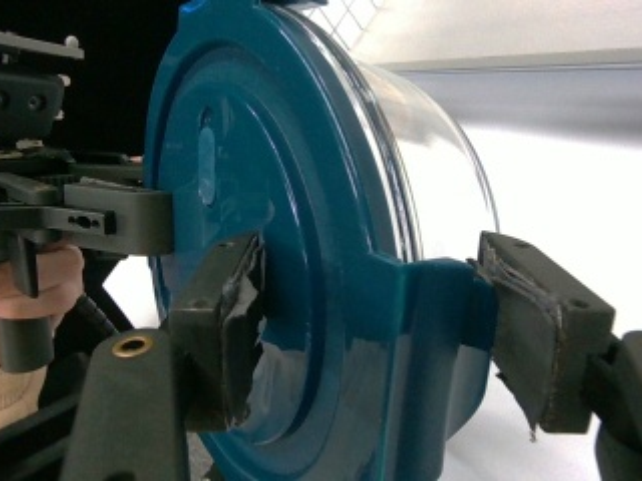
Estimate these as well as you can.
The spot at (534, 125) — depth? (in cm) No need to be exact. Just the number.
25
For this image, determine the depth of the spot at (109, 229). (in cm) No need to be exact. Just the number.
16
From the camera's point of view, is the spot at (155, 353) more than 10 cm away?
nope
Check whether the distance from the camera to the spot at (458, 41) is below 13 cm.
nope
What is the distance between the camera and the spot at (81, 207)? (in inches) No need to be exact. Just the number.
6
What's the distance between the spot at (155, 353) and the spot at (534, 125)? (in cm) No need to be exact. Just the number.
25
